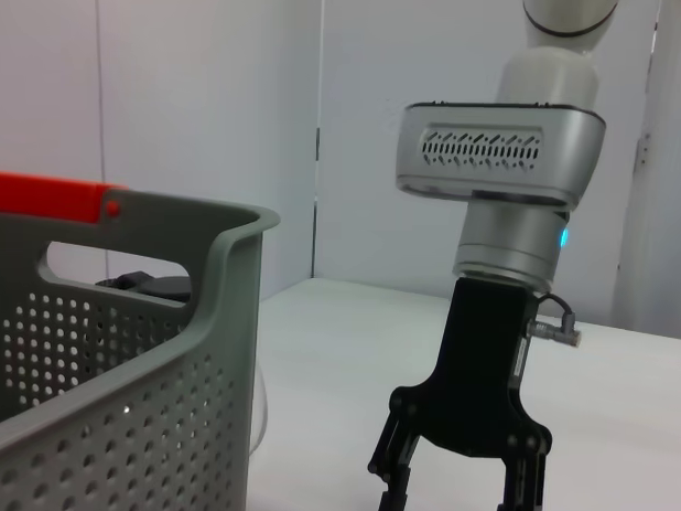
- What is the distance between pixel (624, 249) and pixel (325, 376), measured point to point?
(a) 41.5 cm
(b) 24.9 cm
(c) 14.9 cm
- a
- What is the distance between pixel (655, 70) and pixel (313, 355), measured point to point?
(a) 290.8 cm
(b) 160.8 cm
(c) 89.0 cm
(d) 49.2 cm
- d
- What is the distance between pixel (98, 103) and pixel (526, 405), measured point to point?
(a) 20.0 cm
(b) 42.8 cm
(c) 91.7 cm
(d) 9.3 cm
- b
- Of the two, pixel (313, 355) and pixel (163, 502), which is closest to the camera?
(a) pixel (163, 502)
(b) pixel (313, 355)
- a
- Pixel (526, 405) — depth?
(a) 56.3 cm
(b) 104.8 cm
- a
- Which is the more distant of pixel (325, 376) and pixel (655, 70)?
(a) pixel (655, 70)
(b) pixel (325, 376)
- a
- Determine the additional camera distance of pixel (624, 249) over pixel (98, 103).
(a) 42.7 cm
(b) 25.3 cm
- b
